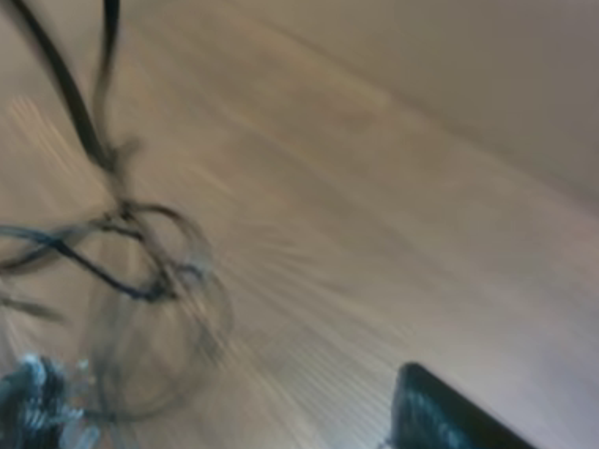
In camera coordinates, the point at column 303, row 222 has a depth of 608 mm.
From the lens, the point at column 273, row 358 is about 521 mm away.
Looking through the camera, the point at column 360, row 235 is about 590 mm away.
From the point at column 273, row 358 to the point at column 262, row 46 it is 505 mm.
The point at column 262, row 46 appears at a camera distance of 802 mm.
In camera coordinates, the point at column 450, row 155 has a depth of 639 mm.
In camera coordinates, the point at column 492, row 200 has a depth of 597 mm.
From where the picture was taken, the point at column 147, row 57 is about 827 mm away.
